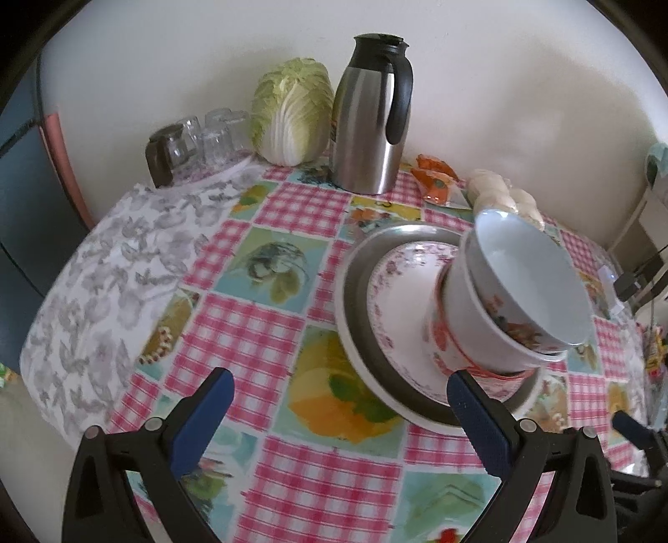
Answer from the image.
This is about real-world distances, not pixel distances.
est. distance the spot at pixel (354, 513) to the spot at pixel (390, 308): 19.5 centimetres
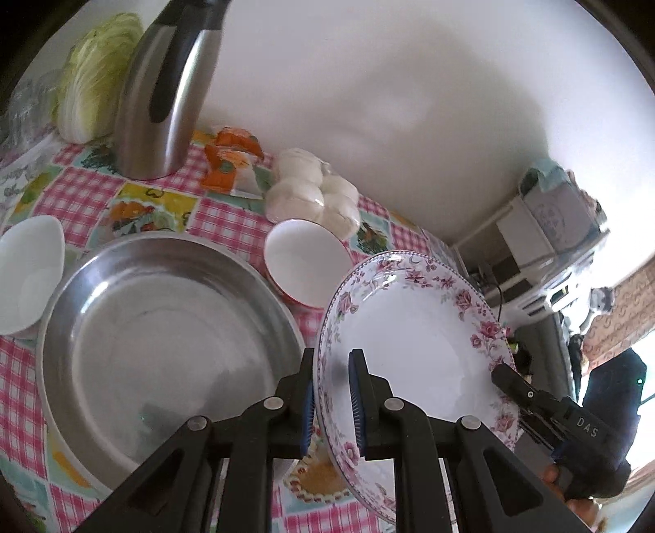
est. distance the spot at pixel (159, 184) to the spot at pixel (161, 372): 25.2 centimetres
